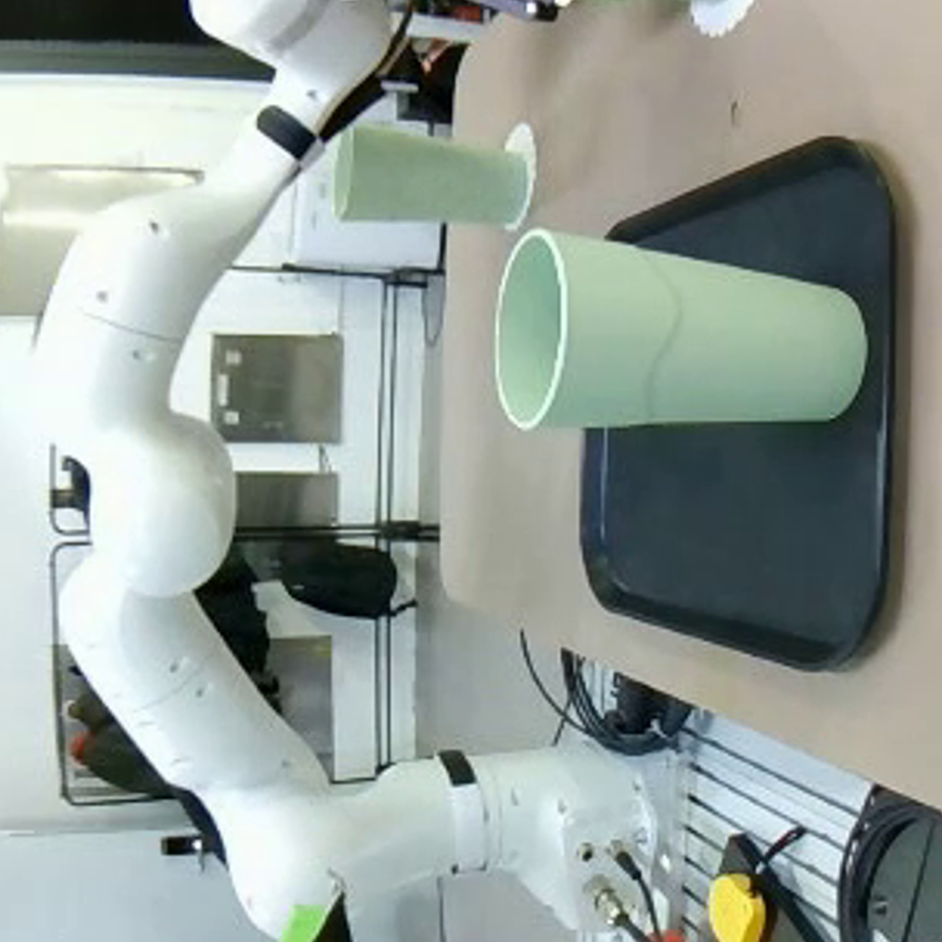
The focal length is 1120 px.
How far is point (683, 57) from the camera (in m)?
0.665
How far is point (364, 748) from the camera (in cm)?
448.2
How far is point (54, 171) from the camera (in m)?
3.733
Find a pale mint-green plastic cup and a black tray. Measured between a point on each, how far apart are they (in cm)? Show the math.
Pale mint-green plastic cup: at (618, 336), depth ≈ 44.8 cm
Black tray: at (729, 534), depth ≈ 63.8 cm
Gap across the image ≈ 9.1 cm
Depth gap = 63.8 - 44.8 = 19.0 cm
Straight-line distance = sqrt(gap across the image^2 + depth gap^2) = sqrt(9.1^2 + 19.0^2) = 21.1 cm
